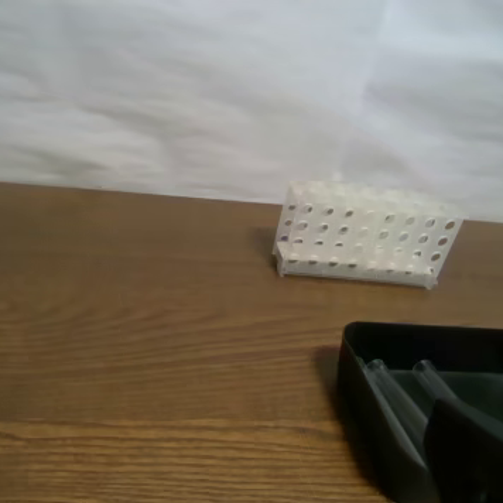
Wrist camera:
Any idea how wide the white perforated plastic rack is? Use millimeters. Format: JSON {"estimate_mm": 99}
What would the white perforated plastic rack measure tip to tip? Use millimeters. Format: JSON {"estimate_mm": 194}
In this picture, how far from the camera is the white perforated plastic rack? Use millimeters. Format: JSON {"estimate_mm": 482}
